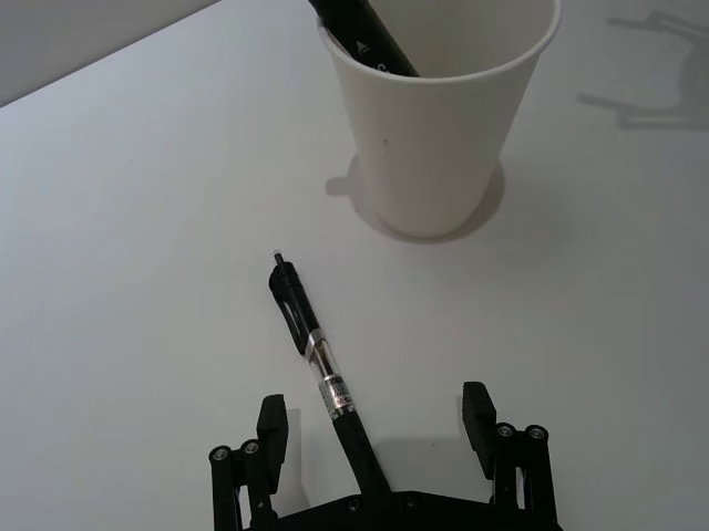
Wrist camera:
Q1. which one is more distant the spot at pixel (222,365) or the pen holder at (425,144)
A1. The spot at pixel (222,365) is further.

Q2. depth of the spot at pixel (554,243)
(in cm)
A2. Maybe 23.8 cm.

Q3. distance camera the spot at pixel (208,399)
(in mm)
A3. Maybe 205 mm.

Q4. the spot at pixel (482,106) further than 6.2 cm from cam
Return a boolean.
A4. true

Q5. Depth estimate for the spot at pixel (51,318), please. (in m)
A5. The camera is 0.232 m from the spot at pixel (51,318).

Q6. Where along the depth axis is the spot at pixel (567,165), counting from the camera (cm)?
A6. Roughly 26.5 cm from the viewpoint.

